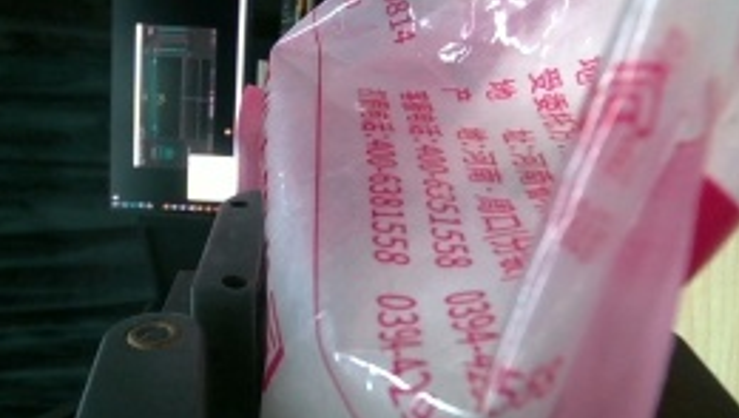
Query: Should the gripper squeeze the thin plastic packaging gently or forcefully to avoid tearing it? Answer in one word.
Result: Gently
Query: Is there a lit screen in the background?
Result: Yes, a lit screen is visible in the background on the left.
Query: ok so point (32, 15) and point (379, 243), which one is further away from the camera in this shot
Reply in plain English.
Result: Of point (32, 15) and point (379, 243), the one sitting further away is point (32, 15).
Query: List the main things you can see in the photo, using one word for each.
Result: Bag, screen, gripper, text
